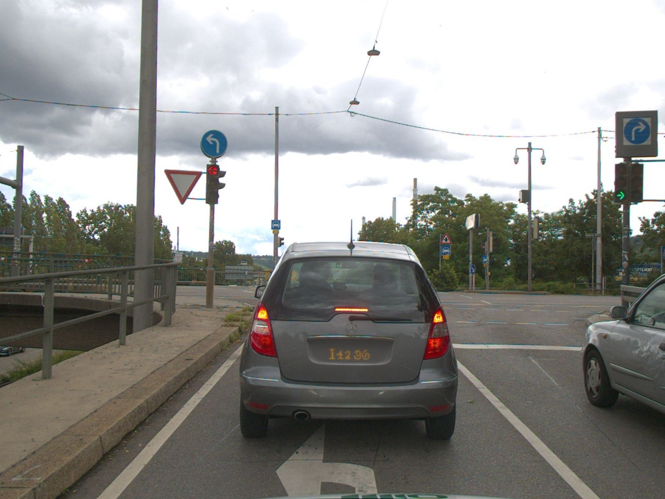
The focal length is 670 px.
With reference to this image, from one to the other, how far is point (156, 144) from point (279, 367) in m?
7.66

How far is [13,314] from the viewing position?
17888mm

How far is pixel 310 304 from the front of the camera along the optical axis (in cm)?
520

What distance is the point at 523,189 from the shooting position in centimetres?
2911

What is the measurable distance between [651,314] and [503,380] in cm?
265

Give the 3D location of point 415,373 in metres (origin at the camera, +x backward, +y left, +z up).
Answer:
(-5.13, -0.64, -0.90)

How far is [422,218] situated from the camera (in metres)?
75.0

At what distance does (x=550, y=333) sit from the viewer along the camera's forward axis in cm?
1306

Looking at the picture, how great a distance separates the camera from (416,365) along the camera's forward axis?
202 inches

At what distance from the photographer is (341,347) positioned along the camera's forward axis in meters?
5.03

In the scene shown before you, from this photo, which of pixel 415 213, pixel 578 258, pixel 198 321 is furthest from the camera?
pixel 415 213

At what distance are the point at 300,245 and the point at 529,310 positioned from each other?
1476cm

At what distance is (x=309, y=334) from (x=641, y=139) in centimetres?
1273

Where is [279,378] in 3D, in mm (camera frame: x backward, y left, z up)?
(-5015, 390, -910)

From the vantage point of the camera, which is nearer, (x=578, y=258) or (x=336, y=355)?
(x=336, y=355)

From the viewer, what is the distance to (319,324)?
504 cm

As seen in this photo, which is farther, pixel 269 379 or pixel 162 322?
pixel 162 322

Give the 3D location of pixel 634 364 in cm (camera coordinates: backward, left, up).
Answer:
(-595, -272, -98)

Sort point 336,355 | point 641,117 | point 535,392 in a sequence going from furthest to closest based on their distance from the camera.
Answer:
point 641,117 > point 535,392 > point 336,355

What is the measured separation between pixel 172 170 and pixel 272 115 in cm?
3239

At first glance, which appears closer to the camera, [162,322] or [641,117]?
[162,322]

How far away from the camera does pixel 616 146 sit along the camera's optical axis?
15269 mm

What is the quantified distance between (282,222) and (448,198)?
120 feet
